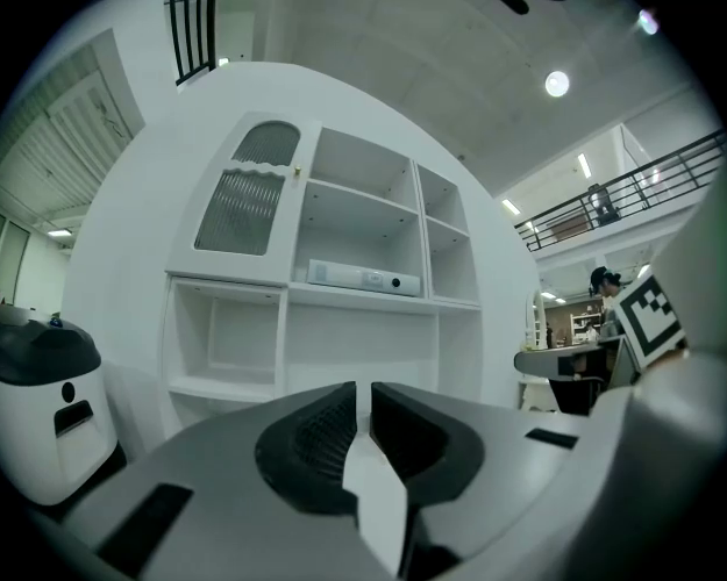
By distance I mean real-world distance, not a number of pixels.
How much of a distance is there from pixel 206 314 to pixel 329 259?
0.48 metres

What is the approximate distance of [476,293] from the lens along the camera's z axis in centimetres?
64.2

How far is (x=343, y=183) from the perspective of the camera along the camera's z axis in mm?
795

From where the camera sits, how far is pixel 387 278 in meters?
0.48

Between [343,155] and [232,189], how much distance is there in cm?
51.6

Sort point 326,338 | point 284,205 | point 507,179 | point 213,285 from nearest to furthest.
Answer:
1. point 213,285
2. point 284,205
3. point 326,338
4. point 507,179

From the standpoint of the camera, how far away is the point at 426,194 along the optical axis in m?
0.85

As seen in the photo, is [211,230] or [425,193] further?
[425,193]

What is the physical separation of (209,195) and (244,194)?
9.5cm

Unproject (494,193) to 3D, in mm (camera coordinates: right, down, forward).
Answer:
(3520, -2615, 3748)

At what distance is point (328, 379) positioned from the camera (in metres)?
0.60

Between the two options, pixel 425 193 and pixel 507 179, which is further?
pixel 507 179

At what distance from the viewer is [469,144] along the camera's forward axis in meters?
2.95

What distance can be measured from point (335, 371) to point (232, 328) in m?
0.40

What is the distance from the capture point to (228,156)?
14.36 inches

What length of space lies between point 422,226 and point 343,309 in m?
0.43

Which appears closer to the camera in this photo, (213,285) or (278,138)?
(213,285)

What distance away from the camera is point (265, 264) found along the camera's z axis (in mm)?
357

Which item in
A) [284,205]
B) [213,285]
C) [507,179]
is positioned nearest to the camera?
[213,285]

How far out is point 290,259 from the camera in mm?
381

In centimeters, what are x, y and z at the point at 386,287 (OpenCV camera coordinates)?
(6.3, -0.8, 47.5)

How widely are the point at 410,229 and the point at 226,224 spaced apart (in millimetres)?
587

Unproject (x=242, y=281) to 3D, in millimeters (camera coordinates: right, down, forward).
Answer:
(-264, -20, 339)
